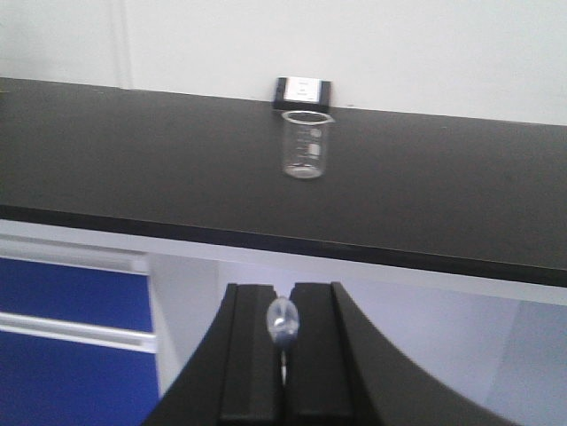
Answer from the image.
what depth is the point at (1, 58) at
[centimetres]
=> 128.0 cm
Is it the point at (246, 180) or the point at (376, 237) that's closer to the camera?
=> the point at (376, 237)
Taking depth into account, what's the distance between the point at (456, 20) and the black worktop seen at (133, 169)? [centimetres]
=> 86.3 cm
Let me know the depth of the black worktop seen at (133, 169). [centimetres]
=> 72.4 cm
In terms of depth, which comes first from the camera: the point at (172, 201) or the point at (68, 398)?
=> the point at (172, 201)
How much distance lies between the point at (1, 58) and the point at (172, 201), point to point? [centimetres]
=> 101.8 cm
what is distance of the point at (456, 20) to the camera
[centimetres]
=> 109.1 cm
